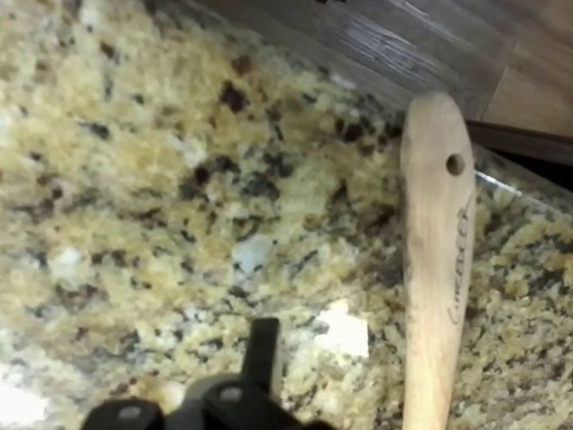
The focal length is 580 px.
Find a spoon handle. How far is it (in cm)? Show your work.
Position in the image: (433, 262)
Edge pixels: (404, 282), (469, 283)
Apparent size = sqrt((469 - 404)**2 + (283 - 282)**2) = 65 px
Real size ~ 2.0 cm
Depth = focal length * real size / apparent size = 580 * 2.0 / 65 = 17.8 cm
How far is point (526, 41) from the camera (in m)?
1.11
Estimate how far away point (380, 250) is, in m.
0.19
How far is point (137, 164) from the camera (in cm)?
15.2
